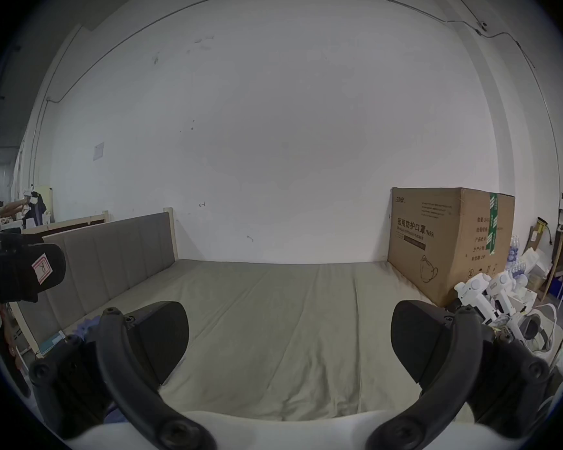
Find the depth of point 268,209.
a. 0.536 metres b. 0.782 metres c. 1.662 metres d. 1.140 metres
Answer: d
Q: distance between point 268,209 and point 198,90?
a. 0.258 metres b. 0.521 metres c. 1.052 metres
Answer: c
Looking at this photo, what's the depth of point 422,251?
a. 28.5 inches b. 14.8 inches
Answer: a
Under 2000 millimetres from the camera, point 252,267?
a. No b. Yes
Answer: b
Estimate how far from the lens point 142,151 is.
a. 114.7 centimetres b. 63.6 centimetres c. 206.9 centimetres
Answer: a
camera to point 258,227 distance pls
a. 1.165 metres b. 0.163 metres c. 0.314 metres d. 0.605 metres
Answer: a
